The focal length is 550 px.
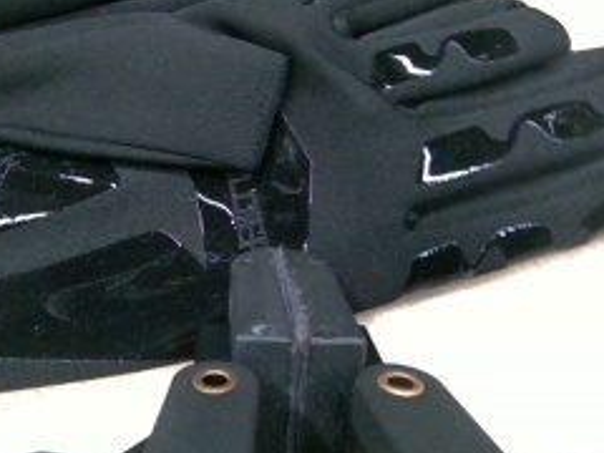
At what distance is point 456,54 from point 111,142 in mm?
77

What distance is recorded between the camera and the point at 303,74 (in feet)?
0.409

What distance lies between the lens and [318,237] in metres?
0.109

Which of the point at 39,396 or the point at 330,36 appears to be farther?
the point at 330,36

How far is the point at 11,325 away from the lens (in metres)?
0.092

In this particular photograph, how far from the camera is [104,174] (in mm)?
111

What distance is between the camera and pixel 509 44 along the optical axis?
128 mm

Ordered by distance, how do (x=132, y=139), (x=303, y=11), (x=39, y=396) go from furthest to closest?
(x=303, y=11)
(x=132, y=139)
(x=39, y=396)

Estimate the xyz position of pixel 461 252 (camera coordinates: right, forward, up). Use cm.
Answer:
(2.9, 10.8, -0.5)

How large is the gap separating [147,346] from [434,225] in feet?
0.191

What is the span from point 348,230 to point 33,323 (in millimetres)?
62

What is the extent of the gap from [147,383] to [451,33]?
0.328ft

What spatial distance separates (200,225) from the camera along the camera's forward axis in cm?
10.6

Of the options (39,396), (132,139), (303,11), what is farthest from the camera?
(303,11)

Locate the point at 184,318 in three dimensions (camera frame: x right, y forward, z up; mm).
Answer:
(-21, 97, -17)

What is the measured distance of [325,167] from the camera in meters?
0.114

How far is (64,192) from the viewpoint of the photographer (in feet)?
0.349

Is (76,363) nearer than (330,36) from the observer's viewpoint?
Yes

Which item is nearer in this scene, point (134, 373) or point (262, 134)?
point (134, 373)

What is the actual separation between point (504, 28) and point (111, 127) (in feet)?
0.293

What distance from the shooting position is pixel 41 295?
0.094 m

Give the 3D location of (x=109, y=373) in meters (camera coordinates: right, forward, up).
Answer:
(-0.034, 0.091, -0.026)

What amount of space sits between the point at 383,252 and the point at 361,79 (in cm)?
4.0
